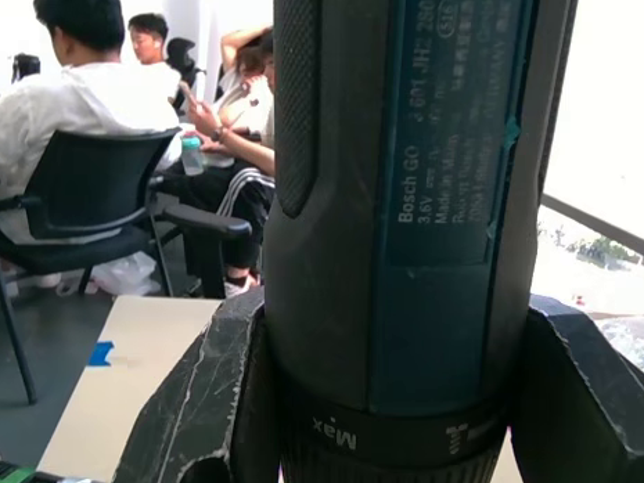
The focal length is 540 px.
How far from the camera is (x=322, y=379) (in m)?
0.07

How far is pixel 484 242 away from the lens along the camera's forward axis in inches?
2.43

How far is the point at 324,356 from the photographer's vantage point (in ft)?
0.23

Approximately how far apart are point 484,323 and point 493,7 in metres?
0.04

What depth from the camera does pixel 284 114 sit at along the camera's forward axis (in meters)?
0.06

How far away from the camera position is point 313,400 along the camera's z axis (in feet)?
0.24

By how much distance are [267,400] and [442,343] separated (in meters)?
0.03

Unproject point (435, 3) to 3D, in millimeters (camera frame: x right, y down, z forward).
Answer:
(11, -24, 54)

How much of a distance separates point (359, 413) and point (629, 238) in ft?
3.62

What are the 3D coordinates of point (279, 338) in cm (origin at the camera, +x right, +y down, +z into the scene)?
(-0.6, 1.3, 7.5)

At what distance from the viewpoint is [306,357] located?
71 millimetres

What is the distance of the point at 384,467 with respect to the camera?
7.3 cm

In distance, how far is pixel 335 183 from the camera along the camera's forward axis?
61mm

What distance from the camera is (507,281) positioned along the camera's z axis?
0.07 meters

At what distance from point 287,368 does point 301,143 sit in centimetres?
3.1

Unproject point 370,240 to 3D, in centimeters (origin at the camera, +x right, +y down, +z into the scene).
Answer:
(0.5, 0.0, 6.1)

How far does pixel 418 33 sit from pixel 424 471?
0.06 meters
